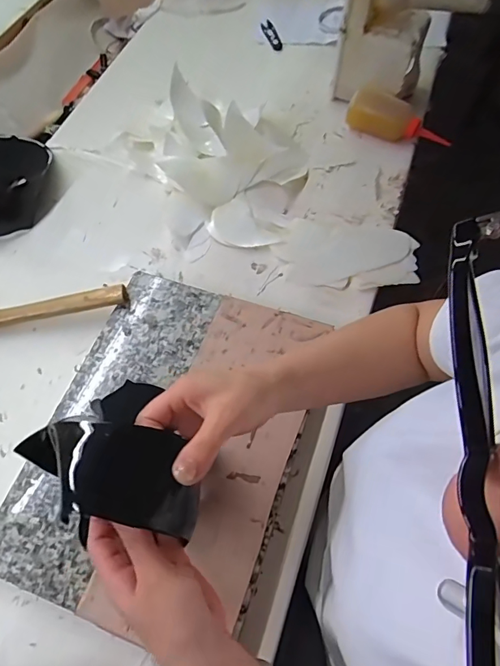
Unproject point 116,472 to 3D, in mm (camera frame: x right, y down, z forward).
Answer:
(-92, 96, 303)

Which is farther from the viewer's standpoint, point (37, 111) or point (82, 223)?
point (37, 111)

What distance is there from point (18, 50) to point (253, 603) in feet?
3.047

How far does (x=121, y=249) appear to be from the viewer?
2.153 ft

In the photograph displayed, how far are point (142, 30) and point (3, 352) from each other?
742 millimetres

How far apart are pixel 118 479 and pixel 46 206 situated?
1.785 ft

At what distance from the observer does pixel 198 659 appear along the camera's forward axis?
11.34 inches

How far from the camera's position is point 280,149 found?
67.8cm

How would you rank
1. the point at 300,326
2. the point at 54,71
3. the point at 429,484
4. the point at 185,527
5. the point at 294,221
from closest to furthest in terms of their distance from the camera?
the point at 429,484
the point at 185,527
the point at 300,326
the point at 294,221
the point at 54,71

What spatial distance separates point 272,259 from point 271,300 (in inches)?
2.73

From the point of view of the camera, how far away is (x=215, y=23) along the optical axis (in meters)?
0.911

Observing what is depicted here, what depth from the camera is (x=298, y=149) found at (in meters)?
0.712

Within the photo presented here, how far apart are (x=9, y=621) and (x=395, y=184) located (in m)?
0.747

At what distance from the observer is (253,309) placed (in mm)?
568

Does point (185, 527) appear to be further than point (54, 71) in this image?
No

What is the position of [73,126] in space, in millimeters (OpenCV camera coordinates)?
(-301, -352, 751)

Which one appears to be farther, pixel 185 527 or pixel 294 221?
pixel 294 221

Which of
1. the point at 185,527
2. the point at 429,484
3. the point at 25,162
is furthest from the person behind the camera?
the point at 25,162

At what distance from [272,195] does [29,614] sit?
0.611m

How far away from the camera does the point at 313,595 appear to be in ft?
1.548

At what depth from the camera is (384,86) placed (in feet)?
2.300

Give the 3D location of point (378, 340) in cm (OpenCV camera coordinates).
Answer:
(12.5, 0.7, 43.0)

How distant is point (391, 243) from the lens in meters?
0.634
